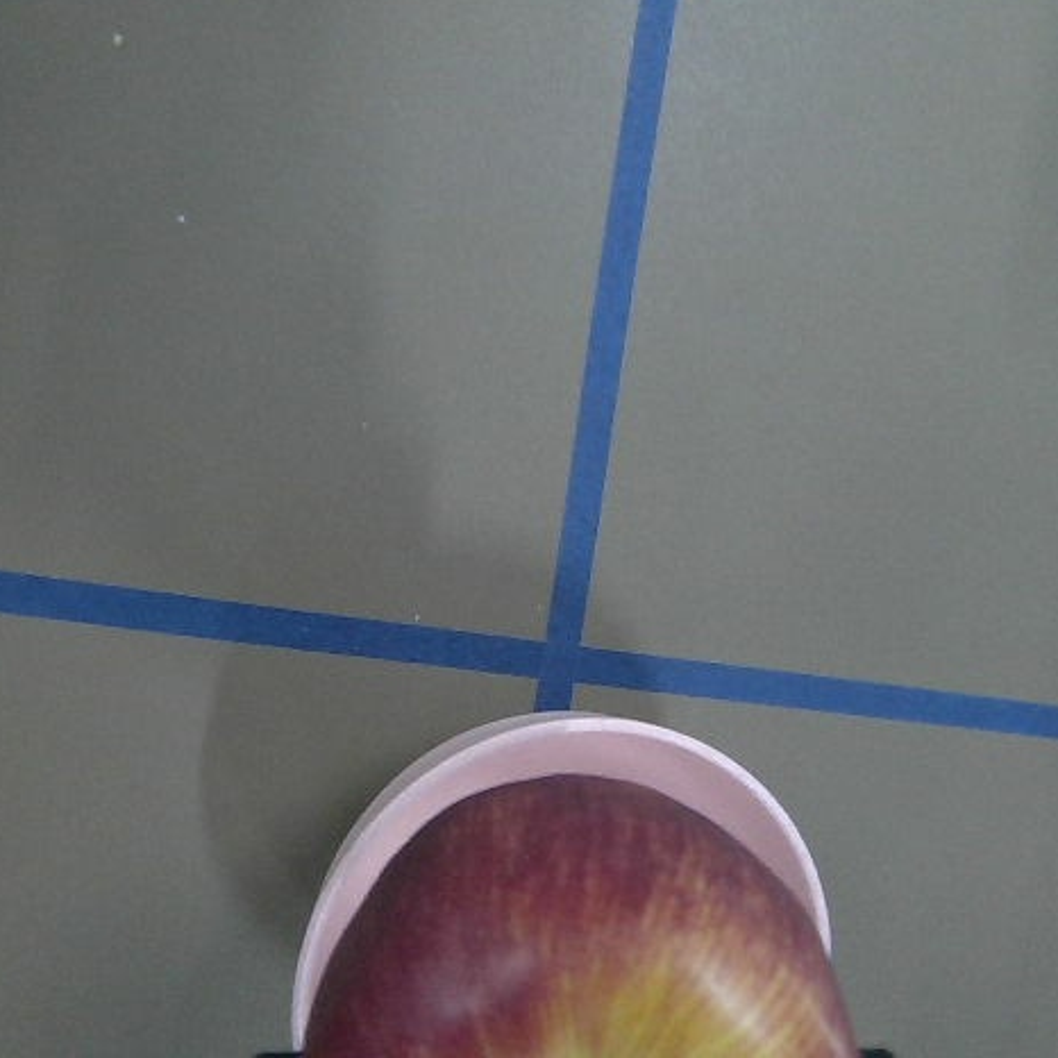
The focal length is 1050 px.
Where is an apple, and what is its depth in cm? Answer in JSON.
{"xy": [571, 916], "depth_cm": 14.8}
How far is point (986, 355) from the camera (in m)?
0.25
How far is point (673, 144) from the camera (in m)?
0.23
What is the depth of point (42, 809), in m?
0.22
